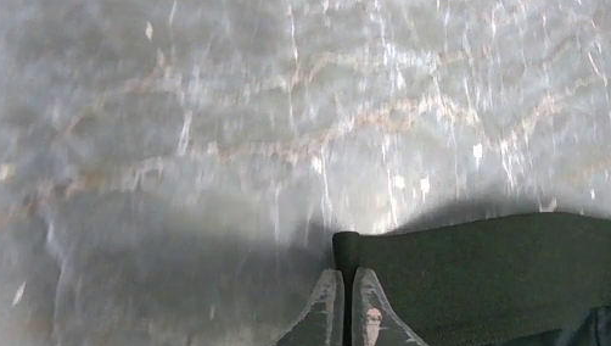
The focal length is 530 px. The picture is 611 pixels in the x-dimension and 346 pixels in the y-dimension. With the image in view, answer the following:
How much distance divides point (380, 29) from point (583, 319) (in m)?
0.147

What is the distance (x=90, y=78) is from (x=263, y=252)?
59 mm

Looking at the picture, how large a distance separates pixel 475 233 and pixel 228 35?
10.1cm

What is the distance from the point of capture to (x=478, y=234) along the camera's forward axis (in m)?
0.174

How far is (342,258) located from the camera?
0.499 ft

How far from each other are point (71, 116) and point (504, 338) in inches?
6.02

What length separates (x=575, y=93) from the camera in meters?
0.204

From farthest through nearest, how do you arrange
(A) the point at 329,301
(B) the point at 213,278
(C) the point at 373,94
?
(C) the point at 373,94 → (B) the point at 213,278 → (A) the point at 329,301

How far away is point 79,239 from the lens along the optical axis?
0.123m

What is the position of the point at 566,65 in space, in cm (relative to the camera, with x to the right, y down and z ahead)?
(10.2, -4.2, 20.0)

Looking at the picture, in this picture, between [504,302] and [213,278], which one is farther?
[504,302]

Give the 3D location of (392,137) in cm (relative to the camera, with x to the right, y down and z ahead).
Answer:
(2.7, -1.1, 16.2)

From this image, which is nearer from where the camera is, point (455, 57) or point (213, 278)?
point (213, 278)

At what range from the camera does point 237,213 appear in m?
0.140

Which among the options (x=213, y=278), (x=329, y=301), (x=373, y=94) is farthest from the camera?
(x=373, y=94)

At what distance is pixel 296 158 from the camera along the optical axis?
14.7cm

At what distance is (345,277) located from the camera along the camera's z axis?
15.0cm

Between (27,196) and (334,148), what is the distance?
0.253ft

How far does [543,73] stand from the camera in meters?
0.194

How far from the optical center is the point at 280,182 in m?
0.145

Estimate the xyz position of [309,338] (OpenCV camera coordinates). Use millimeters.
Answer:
(1, 29, 92)

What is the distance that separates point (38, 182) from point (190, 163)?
3.3cm

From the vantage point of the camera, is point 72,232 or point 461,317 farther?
point 461,317
